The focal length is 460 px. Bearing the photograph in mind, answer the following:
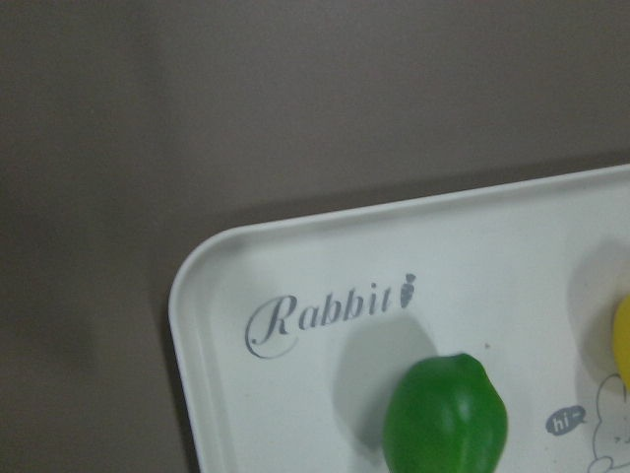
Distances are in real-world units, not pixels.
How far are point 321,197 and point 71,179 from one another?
0.105m

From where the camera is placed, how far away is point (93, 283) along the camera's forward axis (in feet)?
0.625

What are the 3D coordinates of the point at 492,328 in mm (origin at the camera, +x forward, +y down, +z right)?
(245, 48, 95)

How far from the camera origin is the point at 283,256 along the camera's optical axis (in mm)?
210

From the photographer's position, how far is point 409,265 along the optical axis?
0.228m

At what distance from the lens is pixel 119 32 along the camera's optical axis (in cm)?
18.3

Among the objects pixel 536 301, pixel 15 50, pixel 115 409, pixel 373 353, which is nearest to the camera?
pixel 15 50

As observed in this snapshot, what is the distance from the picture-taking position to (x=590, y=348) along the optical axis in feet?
0.868

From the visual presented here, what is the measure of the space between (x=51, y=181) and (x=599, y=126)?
0.276 meters

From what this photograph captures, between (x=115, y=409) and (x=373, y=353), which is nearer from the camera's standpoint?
(x=115, y=409)

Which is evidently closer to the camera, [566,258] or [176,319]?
[176,319]

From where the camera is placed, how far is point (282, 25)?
0.201 m

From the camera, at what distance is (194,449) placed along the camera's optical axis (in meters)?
0.210

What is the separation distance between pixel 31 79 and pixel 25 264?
0.238ft

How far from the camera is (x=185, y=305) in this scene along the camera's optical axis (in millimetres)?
196

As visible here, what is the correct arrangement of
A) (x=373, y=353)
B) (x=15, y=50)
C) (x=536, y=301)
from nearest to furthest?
(x=15, y=50) < (x=373, y=353) < (x=536, y=301)

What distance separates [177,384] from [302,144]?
0.400 ft

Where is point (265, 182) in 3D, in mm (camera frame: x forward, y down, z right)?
(206, -25, -23)

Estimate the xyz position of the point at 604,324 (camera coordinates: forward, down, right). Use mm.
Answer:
(266, 50, 169)

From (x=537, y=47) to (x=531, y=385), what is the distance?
0.182 meters

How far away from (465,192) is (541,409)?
0.450 feet

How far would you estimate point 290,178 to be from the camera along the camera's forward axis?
0.686 feet

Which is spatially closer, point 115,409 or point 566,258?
point 115,409
